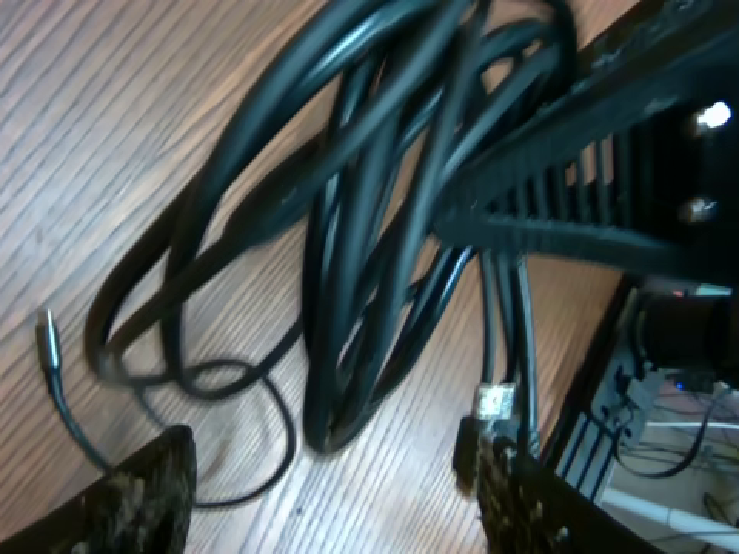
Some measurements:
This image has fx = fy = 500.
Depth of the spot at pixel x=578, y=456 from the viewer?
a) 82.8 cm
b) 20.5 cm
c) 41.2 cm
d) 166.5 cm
c)
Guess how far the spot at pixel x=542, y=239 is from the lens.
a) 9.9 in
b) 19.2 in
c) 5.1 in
c)
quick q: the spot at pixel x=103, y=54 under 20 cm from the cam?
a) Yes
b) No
b)
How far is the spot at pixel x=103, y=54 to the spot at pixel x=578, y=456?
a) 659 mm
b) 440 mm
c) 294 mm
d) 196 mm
b)
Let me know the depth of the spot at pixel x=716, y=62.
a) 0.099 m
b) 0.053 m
a)
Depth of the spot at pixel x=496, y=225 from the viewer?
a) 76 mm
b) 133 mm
b)
